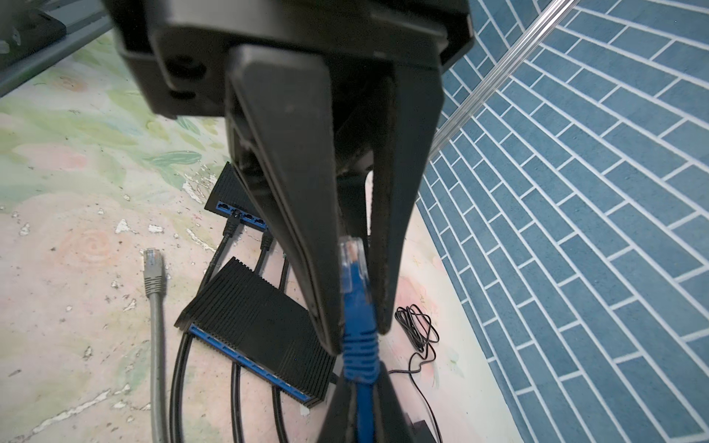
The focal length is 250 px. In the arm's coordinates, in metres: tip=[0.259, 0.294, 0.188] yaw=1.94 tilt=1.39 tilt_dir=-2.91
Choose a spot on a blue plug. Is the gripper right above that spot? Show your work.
Blue plug: at (355, 291)
Spot straight below the gripper: below the picture
Offset right in the picture ≈ -0.021 m
Offset up in the picture ≈ 0.010 m
Picture right, in the arm's axes = (cos(yaw), sin(yaw)) = (cos(1.94), sin(1.94)) = (-0.361, 0.933)
Picture up, in the arm's axes = (-sin(yaw), cos(yaw)) = (-0.933, -0.361)
Move = offset right × picture right + offset up × picture up = -0.021 × (-0.361, 0.933) + 0.010 × (-0.933, -0.361) = (-0.002, -0.023) m
Goal = tip + move = (0.259, 0.294) + (-0.002, -0.023) = (0.257, 0.271) m
Length of the move = √((-0.002)² + (-0.023)²) = 0.023 m
Lined up (within 0.02 m)? 0.023 ≥ 0.02, so no
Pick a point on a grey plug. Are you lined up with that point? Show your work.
Grey plug: at (153, 268)
Spot straight below the gripper: below the picture
Offset right in the picture ≈ -0.104 m
Offset up in the picture ≈ 0.113 m
Picture right, in the arm's axes = (cos(yaw), sin(yaw)) = (cos(1.94), sin(1.94)) = (-0.361, 0.933)
Picture up, in the arm's axes = (-sin(yaw), cos(yaw)) = (-0.933, -0.361)
Move = offset right × picture right + offset up × picture up = -0.104 × (-0.361, 0.933) + 0.113 × (-0.933, -0.361) = (-0.068, -0.138) m
Goal = tip + move = (0.259, 0.294) + (-0.068, -0.138) = (0.191, 0.156) m
Length of the move = √((-0.068)² + (-0.138)²) = 0.154 m
Lined up (within 0.02 m)? 0.154 ≥ 0.02, so no
